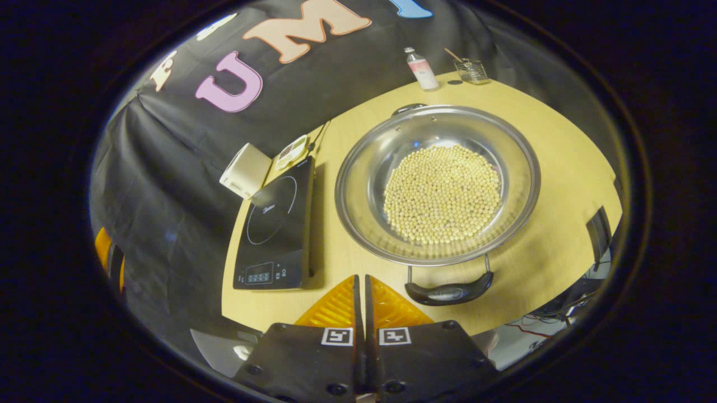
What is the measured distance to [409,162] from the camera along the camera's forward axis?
0.989 ft

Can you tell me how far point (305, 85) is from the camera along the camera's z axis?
1.622ft

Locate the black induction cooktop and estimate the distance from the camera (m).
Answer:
(277, 224), 0.361 m

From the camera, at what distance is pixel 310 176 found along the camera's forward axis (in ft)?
1.313

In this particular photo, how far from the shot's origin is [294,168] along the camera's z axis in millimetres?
459

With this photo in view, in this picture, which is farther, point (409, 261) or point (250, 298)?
point (250, 298)

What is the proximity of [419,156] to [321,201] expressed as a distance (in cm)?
23.9

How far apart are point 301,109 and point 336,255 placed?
0.629m

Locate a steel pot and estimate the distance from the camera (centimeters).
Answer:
(437, 184), 26.1 centimeters

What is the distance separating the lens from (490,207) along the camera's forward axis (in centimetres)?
19.2

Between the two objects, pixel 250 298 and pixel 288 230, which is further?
pixel 250 298

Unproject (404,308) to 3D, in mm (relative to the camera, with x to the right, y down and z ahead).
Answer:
(28, 71, 90)

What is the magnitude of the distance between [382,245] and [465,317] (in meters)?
0.153

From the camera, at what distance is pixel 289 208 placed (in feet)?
1.201

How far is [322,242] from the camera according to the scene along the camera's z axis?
0.341 metres

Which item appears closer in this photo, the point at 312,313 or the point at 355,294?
the point at 312,313

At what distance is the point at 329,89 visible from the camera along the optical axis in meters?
0.527

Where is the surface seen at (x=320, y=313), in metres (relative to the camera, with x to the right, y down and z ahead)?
(-0.022, 0.072, 0.087)

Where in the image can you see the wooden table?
(559,167)

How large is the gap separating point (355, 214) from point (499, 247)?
208 mm
